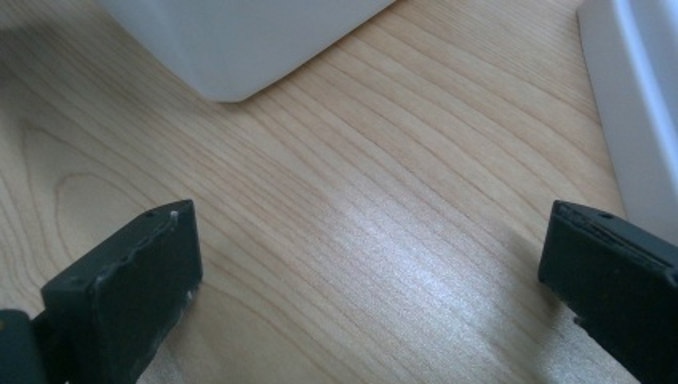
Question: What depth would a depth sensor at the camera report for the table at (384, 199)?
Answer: 0.108 m

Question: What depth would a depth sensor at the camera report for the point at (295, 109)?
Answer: 0.124 m

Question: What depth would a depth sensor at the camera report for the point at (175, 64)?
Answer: 0.112 m

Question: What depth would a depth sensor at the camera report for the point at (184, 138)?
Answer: 0.118 m

